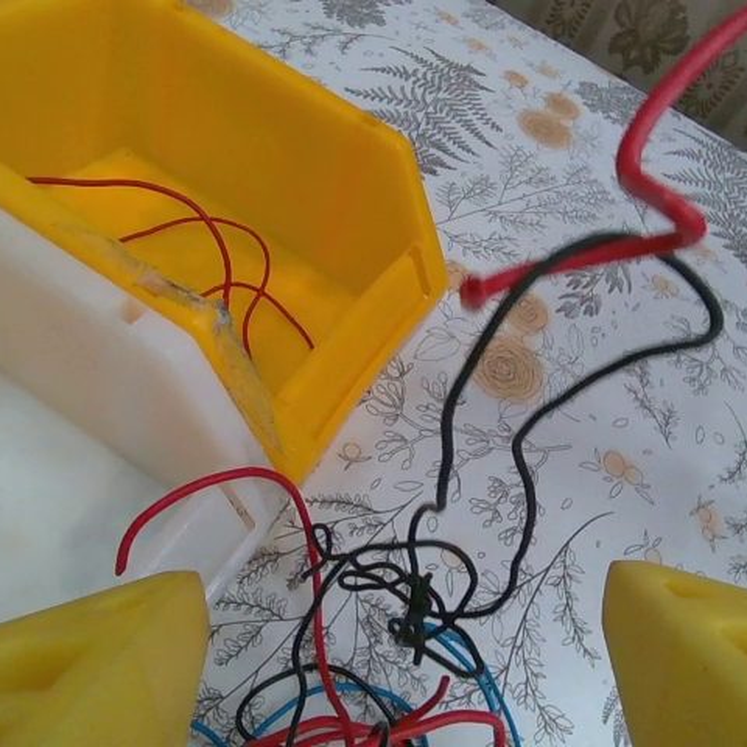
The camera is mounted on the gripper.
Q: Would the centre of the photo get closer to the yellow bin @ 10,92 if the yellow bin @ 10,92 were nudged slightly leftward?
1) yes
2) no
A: 2
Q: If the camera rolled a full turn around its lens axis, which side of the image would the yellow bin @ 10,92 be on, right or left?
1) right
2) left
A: 2
